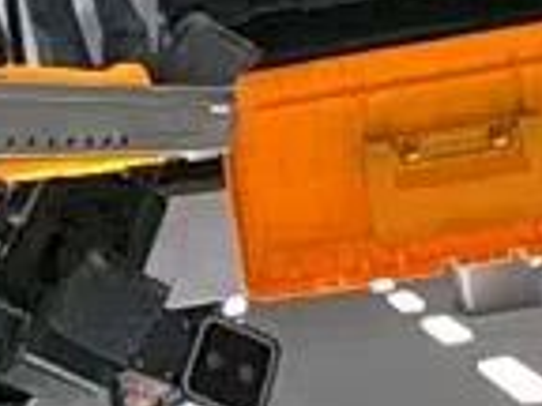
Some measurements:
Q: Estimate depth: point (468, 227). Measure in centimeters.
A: 64.7 centimeters
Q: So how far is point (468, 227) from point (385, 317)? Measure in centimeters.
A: 753.3 centimeters
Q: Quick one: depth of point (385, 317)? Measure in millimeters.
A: 8042 millimeters
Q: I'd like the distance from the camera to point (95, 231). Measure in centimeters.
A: 34.8 centimeters
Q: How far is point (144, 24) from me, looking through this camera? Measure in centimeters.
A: 251.0 centimeters
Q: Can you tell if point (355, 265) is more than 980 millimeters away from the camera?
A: No
